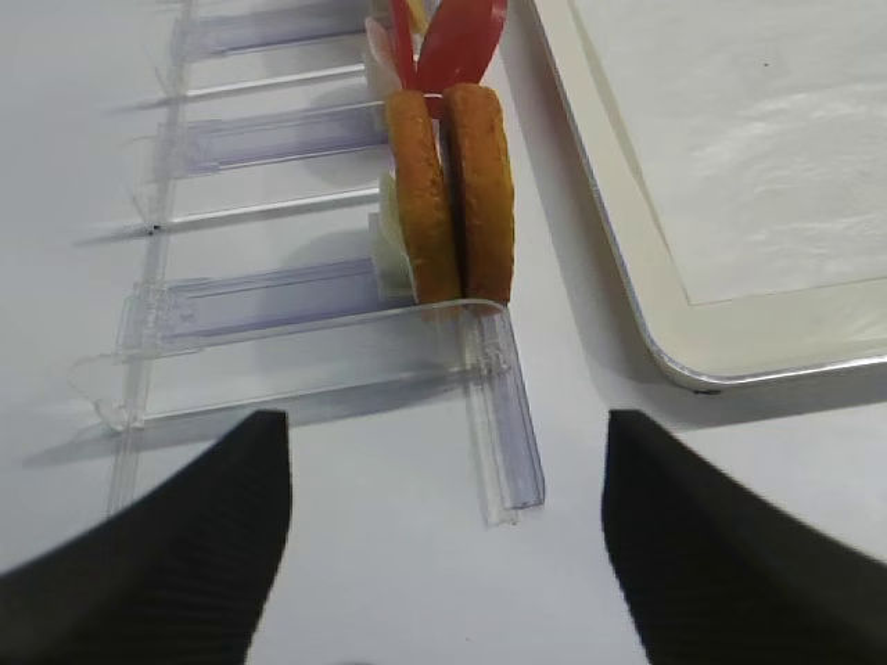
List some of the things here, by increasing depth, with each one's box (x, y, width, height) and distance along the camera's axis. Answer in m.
1. brown bread slice: [385, 90, 77, 215]; 0.249 m
2. brown bread slice: [444, 83, 70, 222]; 0.251 m
3. white tray: [532, 0, 355, 391]; 0.304 m
4. red plastic piece: [389, 0, 31, 90]; 0.351 m
5. red plastic piece: [417, 0, 90, 93]; 0.355 m

